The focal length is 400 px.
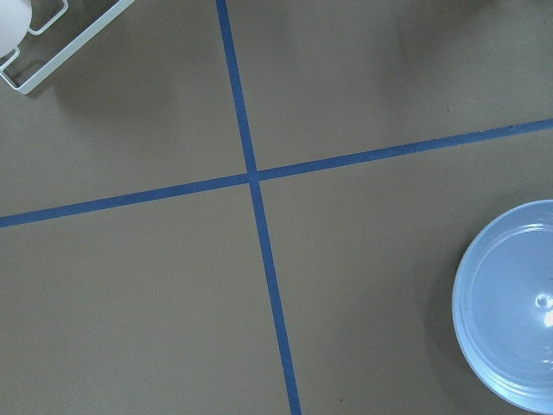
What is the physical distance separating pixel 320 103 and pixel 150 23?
7.27 inches

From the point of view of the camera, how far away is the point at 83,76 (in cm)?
39.1

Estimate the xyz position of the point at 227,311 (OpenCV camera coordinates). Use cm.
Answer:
(-4.7, 9.8, 38.7)

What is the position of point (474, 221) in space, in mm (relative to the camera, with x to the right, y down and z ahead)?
(196, 12, 399)

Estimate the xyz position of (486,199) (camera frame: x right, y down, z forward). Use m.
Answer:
(0.208, -0.011, 0.400)

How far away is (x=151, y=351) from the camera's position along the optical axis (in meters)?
0.383

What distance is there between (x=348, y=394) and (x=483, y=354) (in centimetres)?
13.6

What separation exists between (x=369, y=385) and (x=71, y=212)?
332 mm

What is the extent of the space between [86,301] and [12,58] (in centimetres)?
24.4

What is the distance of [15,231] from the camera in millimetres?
383

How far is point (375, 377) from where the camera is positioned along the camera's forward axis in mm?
389

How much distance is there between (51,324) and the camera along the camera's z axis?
38.1 centimetres

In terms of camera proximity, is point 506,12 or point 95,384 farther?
point 506,12

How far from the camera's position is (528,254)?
1.288 feet

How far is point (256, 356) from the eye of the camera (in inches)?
15.20

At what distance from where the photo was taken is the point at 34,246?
0.383m

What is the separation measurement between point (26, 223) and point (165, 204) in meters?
0.134

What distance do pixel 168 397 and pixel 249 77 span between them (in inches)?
12.53

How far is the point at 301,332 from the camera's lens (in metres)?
0.388
